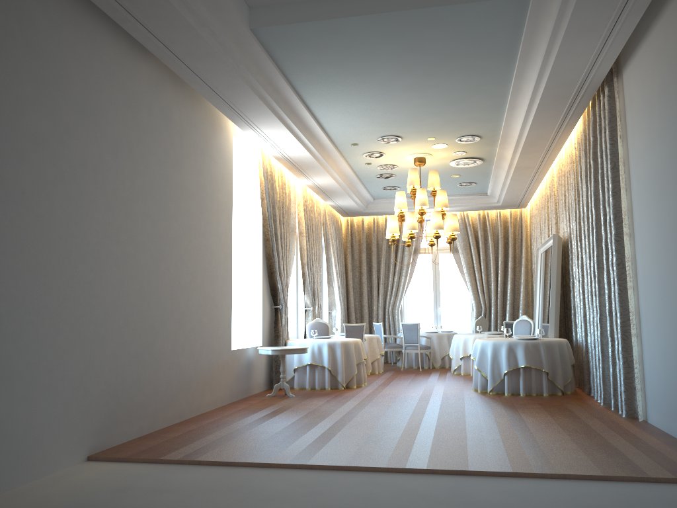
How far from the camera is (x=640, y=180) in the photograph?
6549 millimetres

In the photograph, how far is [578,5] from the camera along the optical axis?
17.8 feet

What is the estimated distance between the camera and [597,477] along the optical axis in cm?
445

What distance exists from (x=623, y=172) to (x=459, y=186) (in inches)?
270

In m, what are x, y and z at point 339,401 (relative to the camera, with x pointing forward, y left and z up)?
(8.65, -0.01, -2.17)

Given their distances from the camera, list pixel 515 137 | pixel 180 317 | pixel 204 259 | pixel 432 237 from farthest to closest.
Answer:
pixel 432 237
pixel 515 137
pixel 204 259
pixel 180 317

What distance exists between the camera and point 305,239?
501 inches

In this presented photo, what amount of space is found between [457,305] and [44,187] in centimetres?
1905

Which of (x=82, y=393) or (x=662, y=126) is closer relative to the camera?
(x=82, y=393)

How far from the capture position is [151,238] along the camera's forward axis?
6.54m

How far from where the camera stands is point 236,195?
1045 cm

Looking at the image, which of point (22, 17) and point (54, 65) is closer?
point (22, 17)

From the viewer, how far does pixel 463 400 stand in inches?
336

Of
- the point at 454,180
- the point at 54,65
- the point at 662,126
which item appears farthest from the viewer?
the point at 454,180

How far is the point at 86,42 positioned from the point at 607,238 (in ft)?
21.4

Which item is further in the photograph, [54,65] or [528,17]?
[528,17]

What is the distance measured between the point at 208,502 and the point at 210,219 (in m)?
4.74

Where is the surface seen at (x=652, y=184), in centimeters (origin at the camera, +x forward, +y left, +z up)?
(618, -331, 73)

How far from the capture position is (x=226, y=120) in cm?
885

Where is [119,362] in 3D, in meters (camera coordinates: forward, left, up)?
(5.86, 2.18, -1.08)

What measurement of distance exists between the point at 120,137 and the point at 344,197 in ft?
26.9

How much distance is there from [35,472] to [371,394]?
18.2 feet

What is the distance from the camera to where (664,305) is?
593 cm
